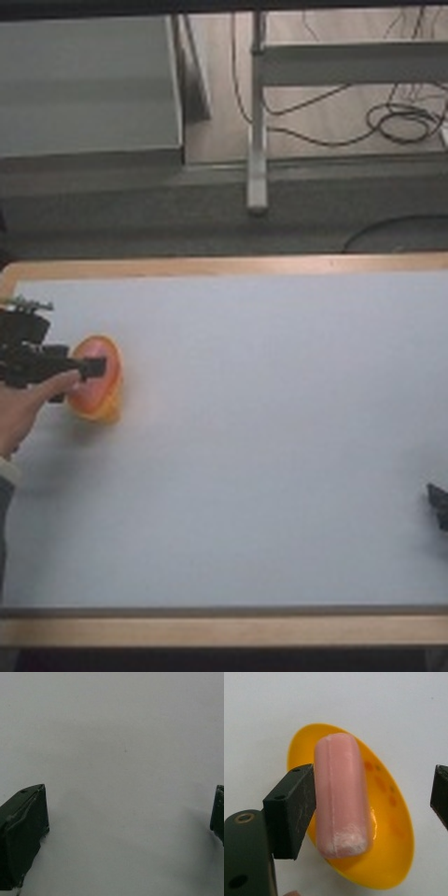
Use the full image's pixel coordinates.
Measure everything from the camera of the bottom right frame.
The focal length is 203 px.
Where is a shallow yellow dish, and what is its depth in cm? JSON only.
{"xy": [391, 830], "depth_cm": 15.9}
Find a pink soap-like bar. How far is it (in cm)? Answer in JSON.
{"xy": [343, 798], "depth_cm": 11.6}
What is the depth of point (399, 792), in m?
0.152
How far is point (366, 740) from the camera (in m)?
0.231
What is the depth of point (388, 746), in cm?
23.5
